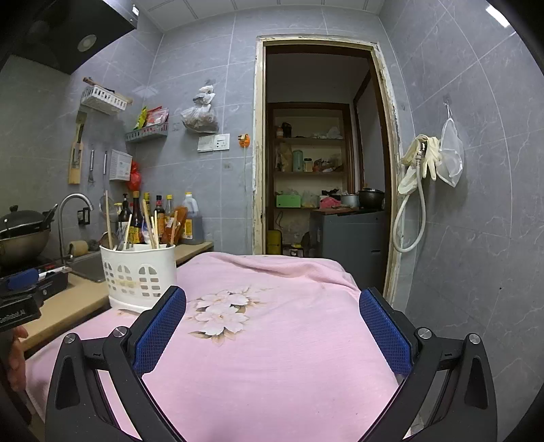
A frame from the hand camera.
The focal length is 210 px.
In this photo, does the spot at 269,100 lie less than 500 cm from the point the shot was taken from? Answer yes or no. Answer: yes
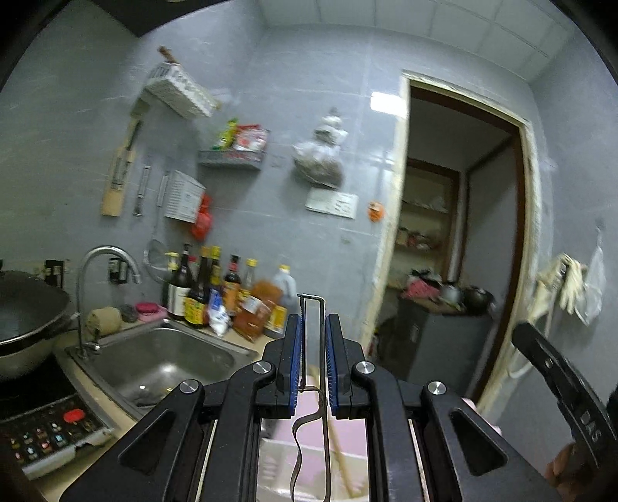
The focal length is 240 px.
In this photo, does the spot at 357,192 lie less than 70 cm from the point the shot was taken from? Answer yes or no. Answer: no
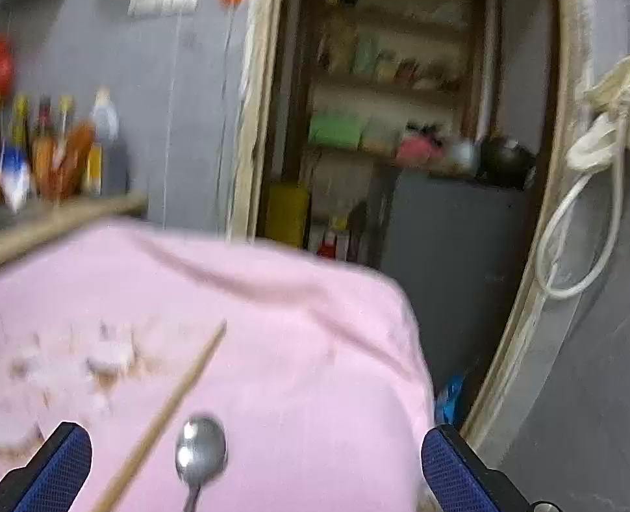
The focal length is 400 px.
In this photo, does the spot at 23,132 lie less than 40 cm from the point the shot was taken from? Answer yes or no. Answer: no
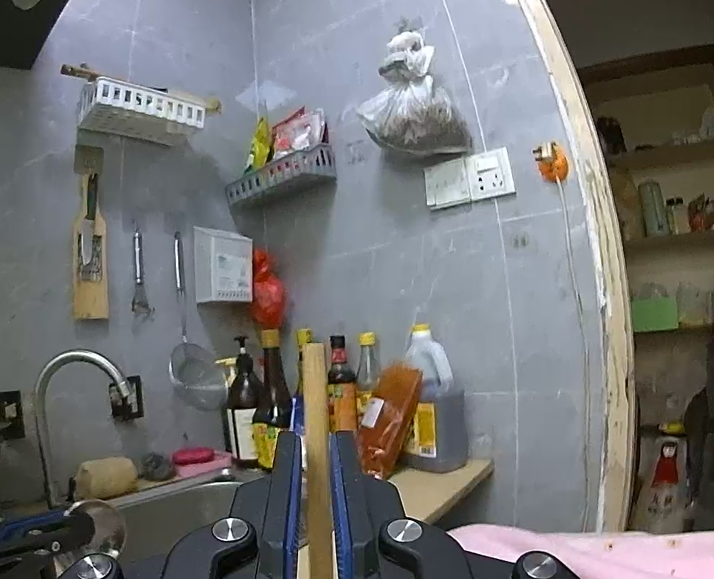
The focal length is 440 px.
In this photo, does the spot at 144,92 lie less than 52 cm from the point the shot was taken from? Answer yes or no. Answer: no
